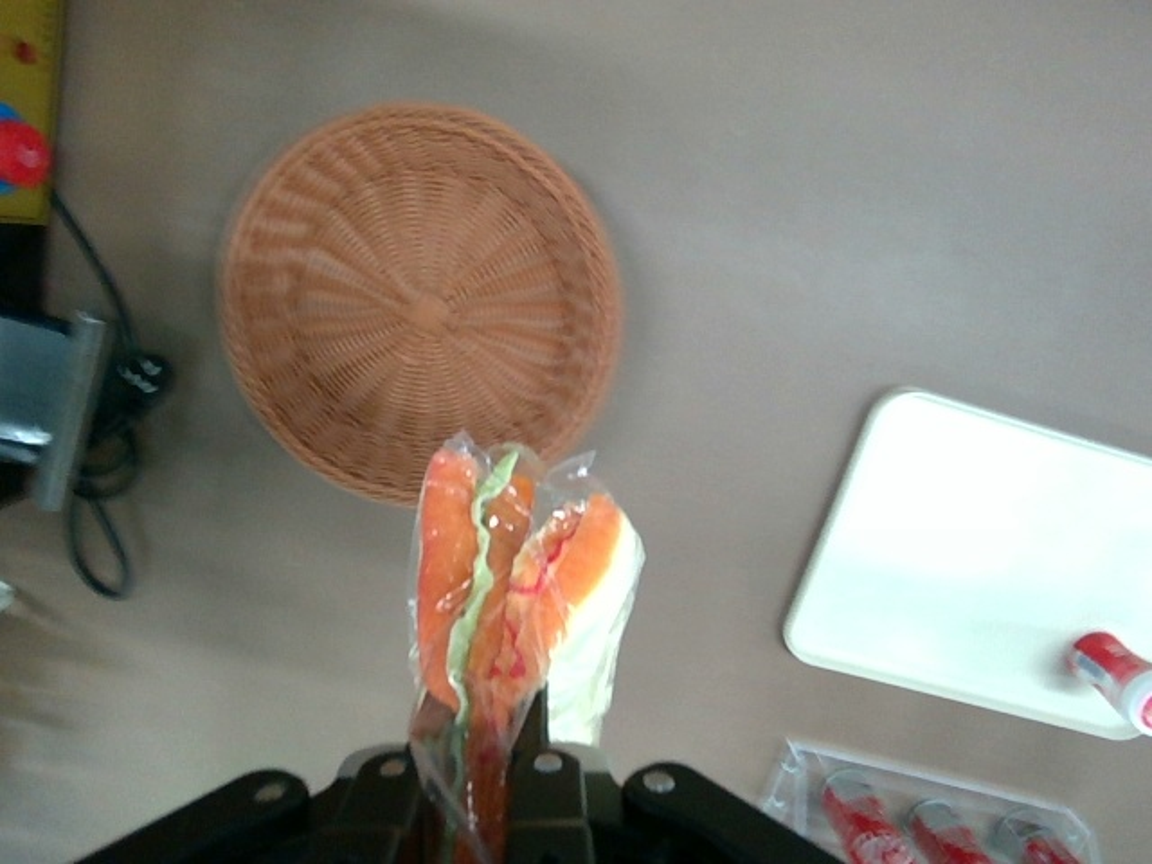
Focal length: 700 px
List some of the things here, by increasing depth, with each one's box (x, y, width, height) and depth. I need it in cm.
round wicker basket: [220, 104, 401, 400]; 54.3 cm
white rectangular tray: [785, 391, 367, 349]; 61.9 cm
red can: [823, 769, 93, 95]; 65.1 cm
clear plastic container: [760, 742, 342, 122]; 67.5 cm

